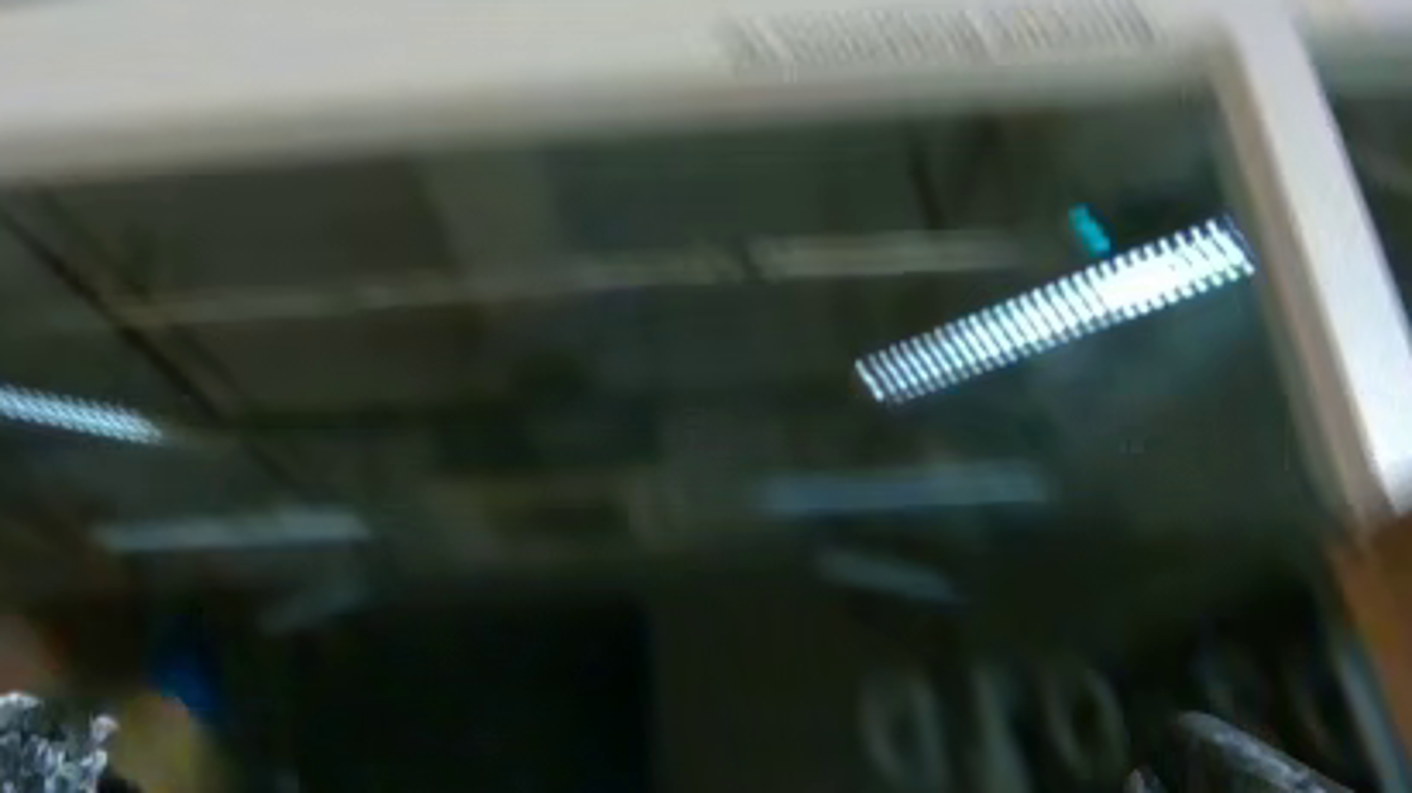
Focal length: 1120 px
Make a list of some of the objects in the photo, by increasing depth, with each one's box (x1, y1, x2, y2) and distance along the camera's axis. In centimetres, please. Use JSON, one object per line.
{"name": "fluorescent ceiling light", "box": [261, 577, 371, 635], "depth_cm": 368.9}
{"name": "fluorescent ceiling light", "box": [96, 505, 371, 553], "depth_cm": 382.3}

